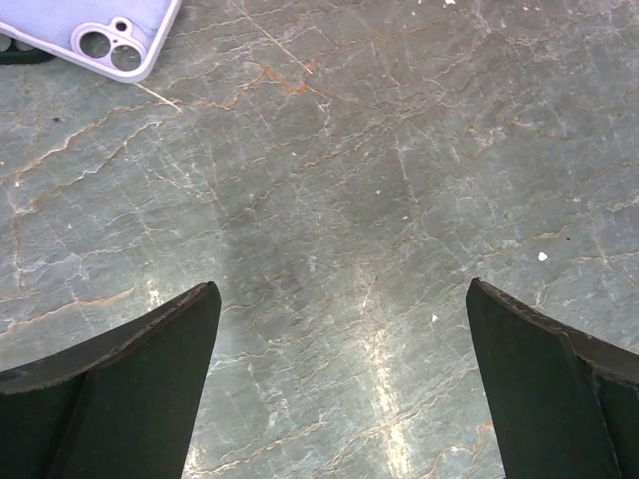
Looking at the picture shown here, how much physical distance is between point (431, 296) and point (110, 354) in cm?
24.3

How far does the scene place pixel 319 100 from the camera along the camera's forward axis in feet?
0.964

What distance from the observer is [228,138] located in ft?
0.928

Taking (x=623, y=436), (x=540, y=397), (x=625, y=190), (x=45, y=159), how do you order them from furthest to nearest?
(x=625, y=190), (x=45, y=159), (x=540, y=397), (x=623, y=436)

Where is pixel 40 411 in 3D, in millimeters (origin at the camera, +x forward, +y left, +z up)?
(65, 41, -25)

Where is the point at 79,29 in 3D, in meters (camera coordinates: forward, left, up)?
(0.257, 0.138, 0.121)

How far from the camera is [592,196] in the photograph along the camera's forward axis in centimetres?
32.4

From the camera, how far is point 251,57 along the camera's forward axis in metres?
0.288

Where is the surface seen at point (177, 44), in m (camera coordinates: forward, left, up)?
(0.281, 0.091, 0.125)

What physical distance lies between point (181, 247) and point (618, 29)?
1.257 feet

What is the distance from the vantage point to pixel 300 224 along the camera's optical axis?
287mm

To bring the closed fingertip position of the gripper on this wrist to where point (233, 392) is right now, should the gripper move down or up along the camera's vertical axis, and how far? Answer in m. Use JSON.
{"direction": "down", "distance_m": 0.077}

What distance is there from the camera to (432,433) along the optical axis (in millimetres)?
293

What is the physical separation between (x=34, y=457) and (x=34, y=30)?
275mm

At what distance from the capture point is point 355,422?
0.285m

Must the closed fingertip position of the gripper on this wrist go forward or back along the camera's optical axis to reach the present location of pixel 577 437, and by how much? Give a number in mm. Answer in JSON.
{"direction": "back", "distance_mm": 72}

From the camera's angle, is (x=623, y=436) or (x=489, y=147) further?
(x=489, y=147)

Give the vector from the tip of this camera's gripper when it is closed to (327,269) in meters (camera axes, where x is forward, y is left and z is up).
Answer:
(0.139, 0.003, -0.001)

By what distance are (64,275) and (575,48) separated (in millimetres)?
401

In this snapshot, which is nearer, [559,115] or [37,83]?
[37,83]

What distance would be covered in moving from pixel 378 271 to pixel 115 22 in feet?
0.731

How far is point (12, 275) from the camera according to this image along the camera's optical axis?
0.259 m

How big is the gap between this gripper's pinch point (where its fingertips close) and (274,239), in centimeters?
14.1

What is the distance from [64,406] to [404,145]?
26.9 cm

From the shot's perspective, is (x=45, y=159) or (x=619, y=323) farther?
(x=619, y=323)

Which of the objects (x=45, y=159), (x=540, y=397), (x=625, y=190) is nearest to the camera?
(x=540, y=397)

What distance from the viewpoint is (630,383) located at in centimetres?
6.4
